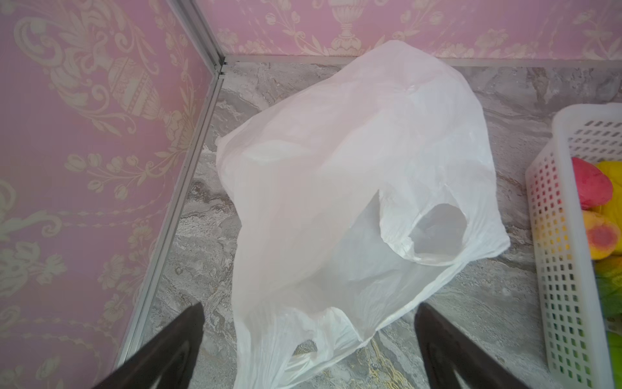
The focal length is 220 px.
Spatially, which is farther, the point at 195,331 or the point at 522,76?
the point at 522,76

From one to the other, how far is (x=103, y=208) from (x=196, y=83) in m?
0.321

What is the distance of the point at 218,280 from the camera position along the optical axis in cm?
36.3

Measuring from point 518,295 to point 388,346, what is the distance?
0.196m

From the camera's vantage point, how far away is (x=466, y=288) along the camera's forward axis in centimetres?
31.8

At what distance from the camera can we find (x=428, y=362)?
0.083 metres

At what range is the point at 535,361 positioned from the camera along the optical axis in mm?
284

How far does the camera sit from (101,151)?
33.2 cm

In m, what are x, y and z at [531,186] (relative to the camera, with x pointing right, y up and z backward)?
(0.346, 0.006, -0.338)

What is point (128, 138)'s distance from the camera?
36.9 cm

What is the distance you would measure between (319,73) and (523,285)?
491 millimetres

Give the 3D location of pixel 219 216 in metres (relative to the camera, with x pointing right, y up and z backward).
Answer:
(-0.163, -0.044, -0.399)

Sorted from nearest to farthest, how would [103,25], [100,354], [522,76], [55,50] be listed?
[55,50], [103,25], [100,354], [522,76]

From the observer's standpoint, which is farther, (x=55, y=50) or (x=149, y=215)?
(x=149, y=215)

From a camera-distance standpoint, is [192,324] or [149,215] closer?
[192,324]

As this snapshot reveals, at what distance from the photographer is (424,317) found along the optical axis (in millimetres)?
84

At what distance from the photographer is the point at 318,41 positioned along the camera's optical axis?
18.98 inches

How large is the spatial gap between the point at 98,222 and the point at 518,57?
31.40 inches

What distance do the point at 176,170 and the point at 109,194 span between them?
0.461ft

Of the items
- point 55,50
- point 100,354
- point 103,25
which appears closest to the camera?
point 55,50

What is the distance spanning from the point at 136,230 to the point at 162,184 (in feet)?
0.309

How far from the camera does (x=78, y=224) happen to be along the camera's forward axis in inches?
12.27

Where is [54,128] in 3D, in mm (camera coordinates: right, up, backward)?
(-321, 73, -275)
